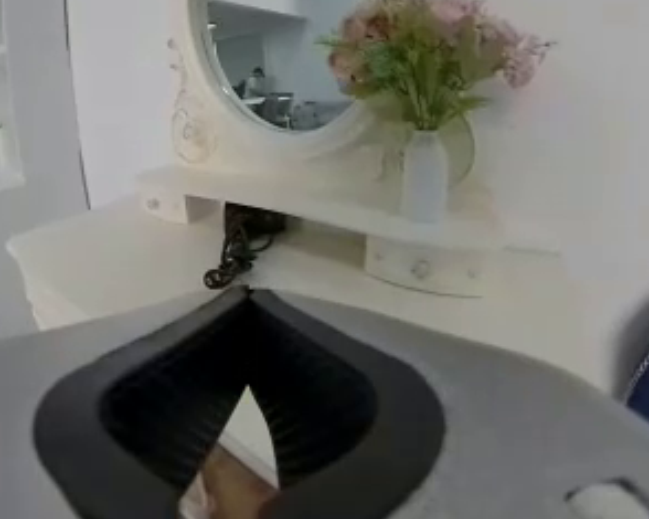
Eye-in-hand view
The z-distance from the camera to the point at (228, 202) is 56.6 centimeters.
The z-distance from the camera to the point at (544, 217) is 50.7 centimeters.
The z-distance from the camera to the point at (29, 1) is 61.1 centimeters.
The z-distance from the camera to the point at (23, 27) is 63.8 centimeters.
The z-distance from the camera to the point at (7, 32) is 60.0 centimeters.
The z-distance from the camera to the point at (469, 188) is 51.0 centimeters.
